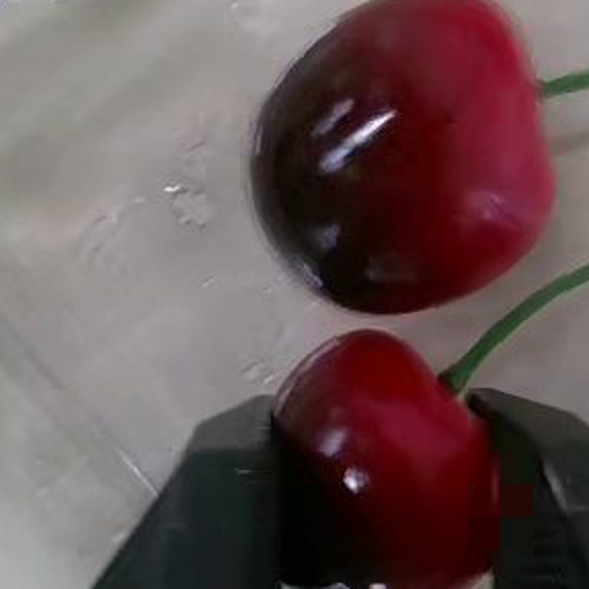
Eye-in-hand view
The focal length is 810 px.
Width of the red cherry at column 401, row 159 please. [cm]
Around 3.4cm.
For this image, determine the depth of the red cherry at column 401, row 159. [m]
Around 0.081m.
